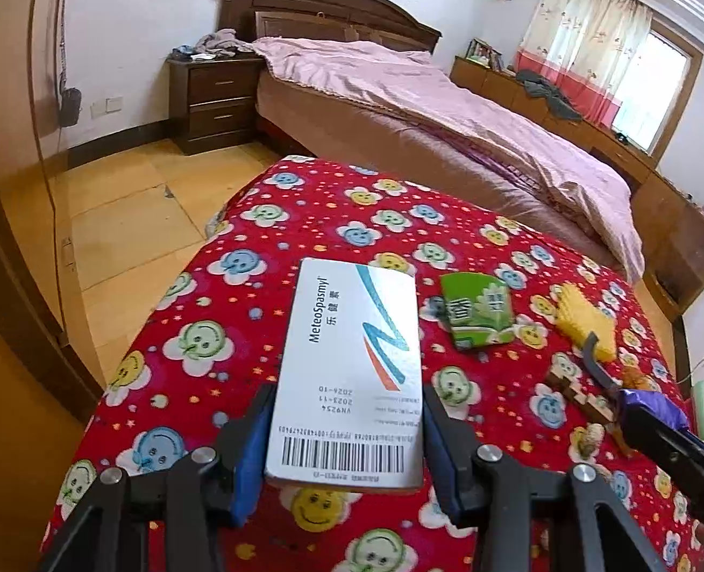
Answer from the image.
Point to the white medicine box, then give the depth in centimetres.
(355,359), 11.0 cm
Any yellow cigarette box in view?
nope
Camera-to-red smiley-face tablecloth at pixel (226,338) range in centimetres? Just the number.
19.1
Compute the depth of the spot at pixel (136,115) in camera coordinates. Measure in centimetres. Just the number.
137.7
